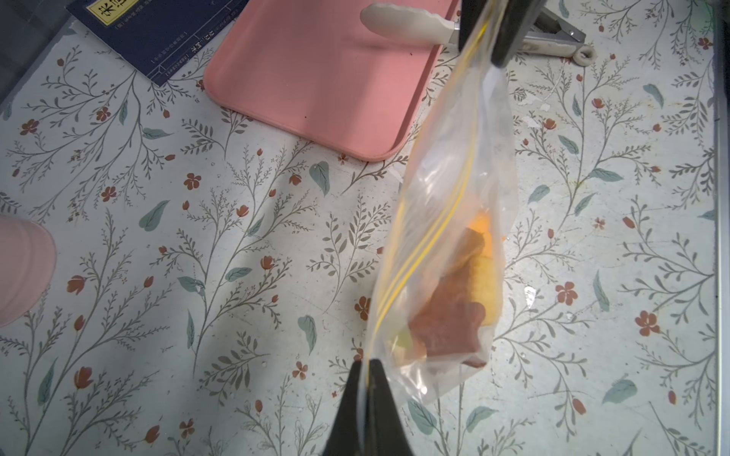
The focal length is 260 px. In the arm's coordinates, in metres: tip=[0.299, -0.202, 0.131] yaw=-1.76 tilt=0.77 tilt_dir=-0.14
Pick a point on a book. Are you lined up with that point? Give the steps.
Book: pixel (156, 32)
Where the gripper would land if it went straight down: (372, 340)
Gap right in the picture ≈ -0.236 m
Gap up in the picture ≈ 0.299 m
Picture right, in the arm's axes = (cos(yaw), sin(yaw)) = (cos(-1.76), sin(-1.76)) = (-0.188, -0.982)
Picture up, in the arm's axes = (-sin(yaw), cos(yaw)) = (0.982, -0.188)
Move = gap right · picture right + gap up · picture up = -0.236 · (-0.188, -0.982) + 0.299 · (0.982, -0.188) = (0.338, 0.176) m
Target = tip + move = (0.299, -0.202) + (0.338, 0.176) = (0.637, -0.026) m
Length of the move = √(0.338² + 0.176²) = 0.381 m
Lined up (within 0.02 m)? 0.381 ≥ 0.02, so no
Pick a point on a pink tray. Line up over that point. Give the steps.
Pink tray: pixel (302, 70)
Where the gripper would land if it went straight down: (372, 340)
Gap right in the picture ≈ -0.072 m
Gap up in the picture ≈ 0.253 m
Picture right, in the arm's axes = (cos(yaw), sin(yaw)) = (cos(-1.76), sin(-1.76)) = (-0.188, -0.982)
Picture up, in the arm's axes = (-sin(yaw), cos(yaw)) = (0.982, -0.188)
Move = gap right · picture right + gap up · picture up = -0.072 · (-0.188, -0.982) + 0.253 · (0.982, -0.188) = (0.262, 0.023) m
Target = tip + move = (0.299, -0.202) + (0.262, 0.023) = (0.561, -0.179) m
Length of the move = √(0.262² + 0.023²) = 0.263 m
Lined up to begin with (within 0.02 m)? 0.263 ≥ 0.02, so no
